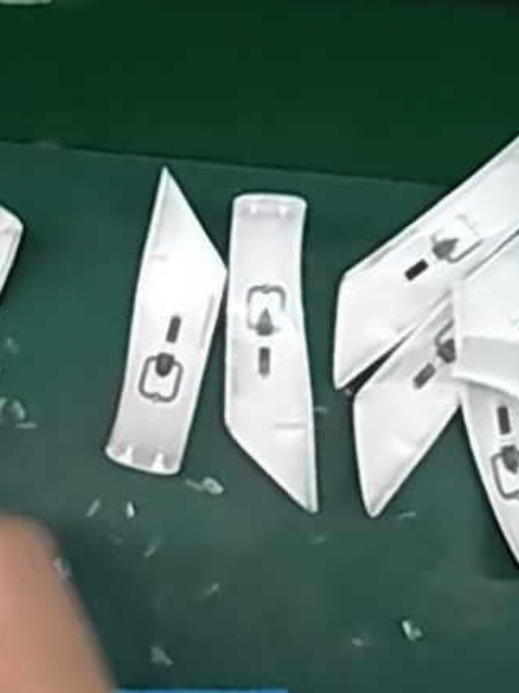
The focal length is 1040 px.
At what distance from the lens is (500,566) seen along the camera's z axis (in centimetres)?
64.0

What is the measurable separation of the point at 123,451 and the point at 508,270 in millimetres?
253

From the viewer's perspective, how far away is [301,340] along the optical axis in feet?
2.124

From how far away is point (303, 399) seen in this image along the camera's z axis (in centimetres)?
64.0

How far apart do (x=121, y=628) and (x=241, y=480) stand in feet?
0.363

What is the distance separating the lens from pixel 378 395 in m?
0.633

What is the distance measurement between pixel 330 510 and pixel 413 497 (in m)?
0.050

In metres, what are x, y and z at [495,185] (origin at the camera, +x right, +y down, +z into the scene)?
(0.144, -0.099, 0.648)

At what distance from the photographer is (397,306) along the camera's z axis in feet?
2.154

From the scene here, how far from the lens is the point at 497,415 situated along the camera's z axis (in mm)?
651

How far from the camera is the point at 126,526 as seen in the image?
0.617 m

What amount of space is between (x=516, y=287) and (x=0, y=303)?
1.034 ft

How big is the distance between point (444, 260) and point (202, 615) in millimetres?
265

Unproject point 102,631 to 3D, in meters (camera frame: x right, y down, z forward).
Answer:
(-0.092, 0.165, 0.606)

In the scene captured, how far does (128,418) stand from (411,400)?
0.561 feet

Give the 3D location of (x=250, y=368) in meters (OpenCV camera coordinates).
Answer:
(-0.006, 0.013, 0.641)

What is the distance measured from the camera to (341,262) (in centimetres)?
65.5

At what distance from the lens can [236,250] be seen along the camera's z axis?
0.628 meters
